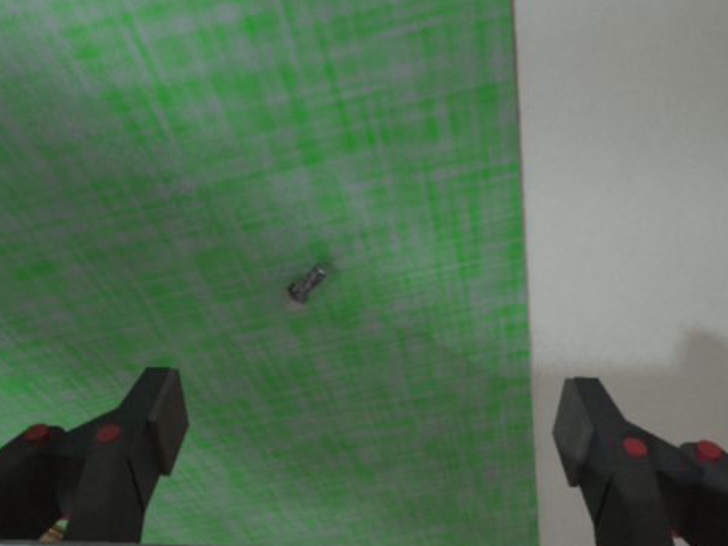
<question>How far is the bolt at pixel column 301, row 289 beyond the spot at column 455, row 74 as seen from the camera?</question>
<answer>~5 centimetres</answer>
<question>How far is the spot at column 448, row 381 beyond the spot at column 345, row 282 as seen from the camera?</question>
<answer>~5 centimetres</answer>
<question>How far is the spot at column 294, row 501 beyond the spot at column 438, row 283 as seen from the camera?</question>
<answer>~13 centimetres</answer>
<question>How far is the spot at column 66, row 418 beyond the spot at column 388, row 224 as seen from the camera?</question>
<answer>~7 centimetres</answer>
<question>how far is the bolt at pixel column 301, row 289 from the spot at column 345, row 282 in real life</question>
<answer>~2 centimetres</answer>
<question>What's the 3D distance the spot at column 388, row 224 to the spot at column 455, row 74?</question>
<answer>~6 centimetres</answer>
